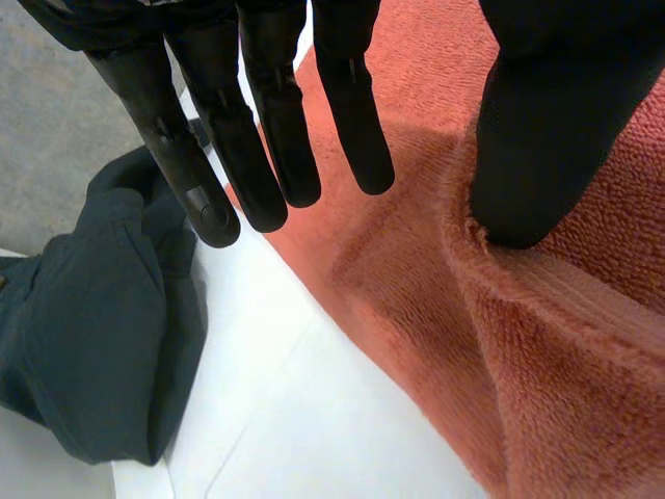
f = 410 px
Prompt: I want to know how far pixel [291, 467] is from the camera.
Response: 0.206 meters

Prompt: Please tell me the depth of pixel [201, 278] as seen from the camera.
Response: 0.346 meters

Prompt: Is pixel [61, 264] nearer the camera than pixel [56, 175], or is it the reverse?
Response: Pixel [61, 264]

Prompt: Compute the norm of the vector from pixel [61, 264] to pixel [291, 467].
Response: 0.210 meters

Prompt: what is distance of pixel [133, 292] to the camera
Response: 0.274 meters

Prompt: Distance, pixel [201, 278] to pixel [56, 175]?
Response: 0.419 meters

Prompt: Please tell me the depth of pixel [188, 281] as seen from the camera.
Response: 0.317 meters

